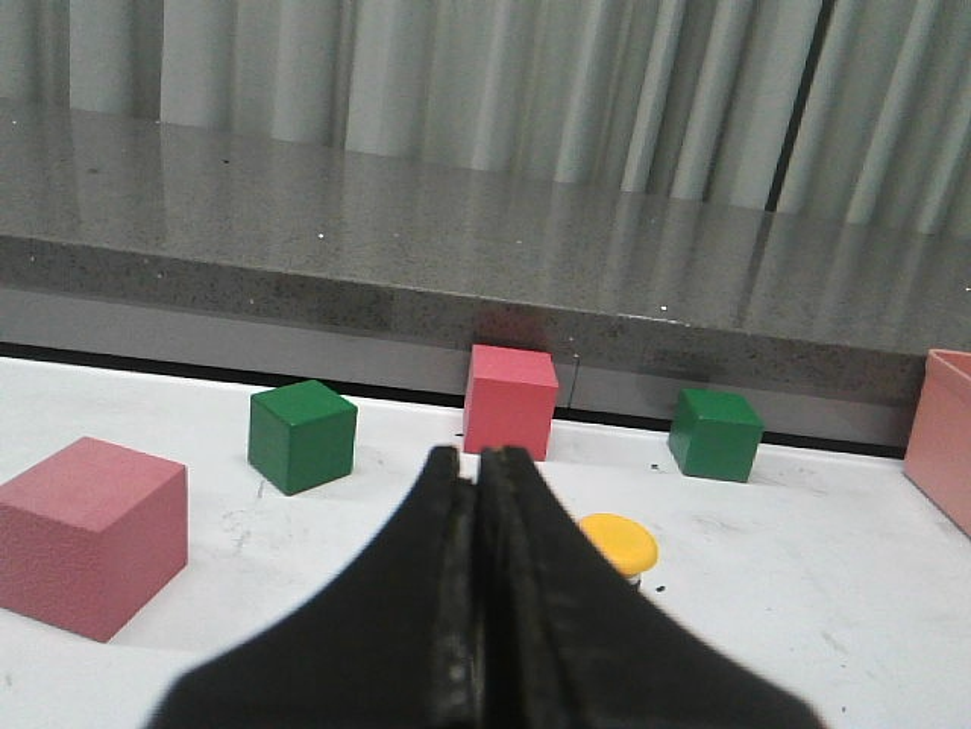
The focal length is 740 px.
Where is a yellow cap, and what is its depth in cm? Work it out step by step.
Position in the image: (616, 541)
Edges: (597, 514), (651, 568)
Size in the image = √((651 - 597)² + (568 - 514)²) = 76 px
True size ≈ 3.5 cm
Distance = focal length × true size / size in the image = 740 × 3.5 / 76 = 34.1 cm
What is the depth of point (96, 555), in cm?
31.6
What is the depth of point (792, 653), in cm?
38.9
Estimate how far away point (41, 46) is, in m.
1.11
